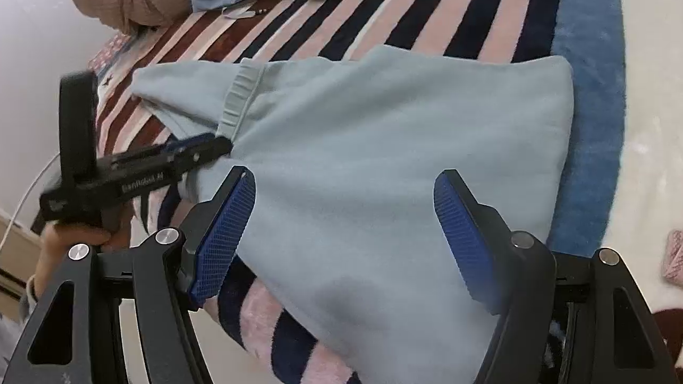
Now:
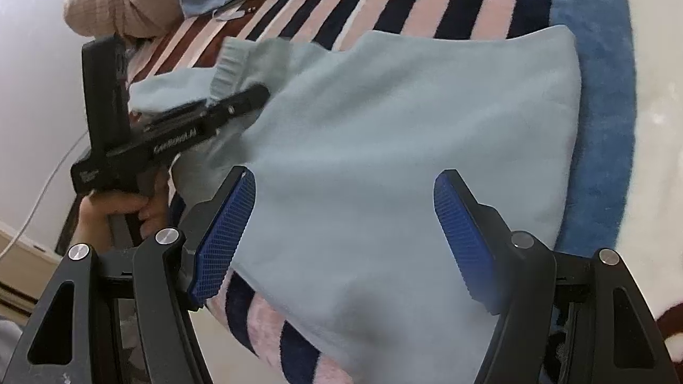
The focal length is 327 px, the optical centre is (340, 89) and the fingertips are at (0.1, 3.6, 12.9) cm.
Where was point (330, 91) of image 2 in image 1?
[337, 100]
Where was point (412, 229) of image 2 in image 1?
[411, 232]
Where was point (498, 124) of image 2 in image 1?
[497, 141]
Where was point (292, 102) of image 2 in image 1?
[297, 108]
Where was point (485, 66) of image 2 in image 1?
[486, 87]
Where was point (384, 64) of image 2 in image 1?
[392, 77]
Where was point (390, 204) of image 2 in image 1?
[392, 206]
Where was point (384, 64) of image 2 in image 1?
[392, 78]
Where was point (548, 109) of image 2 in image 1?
[542, 131]
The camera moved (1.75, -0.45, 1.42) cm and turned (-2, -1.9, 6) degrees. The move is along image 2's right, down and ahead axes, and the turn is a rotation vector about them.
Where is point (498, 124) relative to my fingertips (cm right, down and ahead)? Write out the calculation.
Same point in image 1: (497, 141)
Lens distortion: too large to triangulate
Depth by eye ≈ 17.2 cm
Right of the camera ≈ 9.1 cm
Down from the camera ≈ 2.0 cm
Offset = (right, down, depth) - fingertips = (9.1, 2.0, 17.2) - (0.1, 3.6, 12.9) = (9.0, -1.6, 4.3) cm
Between the fingers? no
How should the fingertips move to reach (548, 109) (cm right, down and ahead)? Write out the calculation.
Same point in image 1: (542, 131)
Lens distortion: too large to triangulate
Depth by eye ≈ 15.8 cm
Right of the camera ≈ 11.9 cm
Down from the camera ≈ 1.1 cm
Offset = (right, down, depth) - fingertips = (11.9, 1.1, 15.8) - (0.1, 3.6, 12.9) = (11.8, -2.5, 2.9) cm
Between the fingers? no
